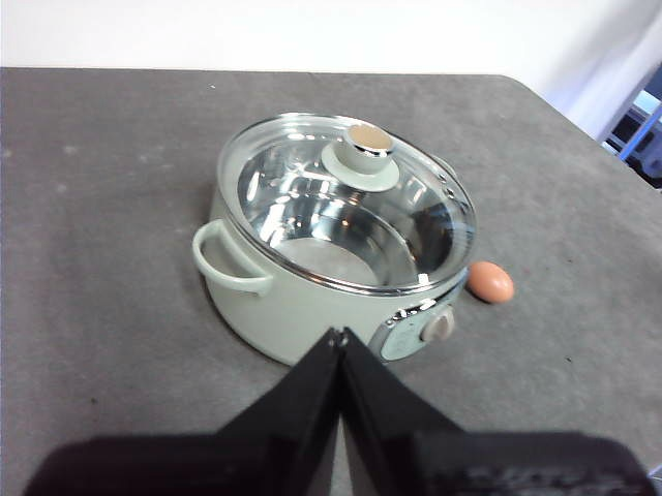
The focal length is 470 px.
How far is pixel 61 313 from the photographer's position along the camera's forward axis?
1.348ft

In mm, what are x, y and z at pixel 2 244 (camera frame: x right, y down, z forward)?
(-316, -4, 443)

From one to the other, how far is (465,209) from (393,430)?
0.393 m

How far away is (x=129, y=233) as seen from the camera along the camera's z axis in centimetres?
49.2

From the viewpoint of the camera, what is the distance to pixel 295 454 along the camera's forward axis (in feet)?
0.237

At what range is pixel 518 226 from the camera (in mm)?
687

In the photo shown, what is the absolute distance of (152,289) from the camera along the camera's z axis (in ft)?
1.482

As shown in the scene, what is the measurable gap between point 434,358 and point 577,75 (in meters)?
1.120

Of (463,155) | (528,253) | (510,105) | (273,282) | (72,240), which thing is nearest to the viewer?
(273,282)

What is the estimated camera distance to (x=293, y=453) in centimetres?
7.1

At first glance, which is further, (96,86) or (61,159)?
(96,86)

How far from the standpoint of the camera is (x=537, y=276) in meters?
0.618

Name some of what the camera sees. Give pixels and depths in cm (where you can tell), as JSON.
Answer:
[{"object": "glass lid", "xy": [348, 196]}, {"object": "pot", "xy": [309, 301], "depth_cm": 34.9}]

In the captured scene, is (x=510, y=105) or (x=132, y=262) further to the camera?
(x=510, y=105)

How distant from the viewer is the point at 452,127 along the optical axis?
33.48 inches

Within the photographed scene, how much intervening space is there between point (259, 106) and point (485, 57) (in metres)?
0.593

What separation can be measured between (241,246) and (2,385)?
0.211 meters

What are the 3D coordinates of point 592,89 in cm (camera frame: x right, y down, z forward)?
(72.6, -45.7, 135.2)
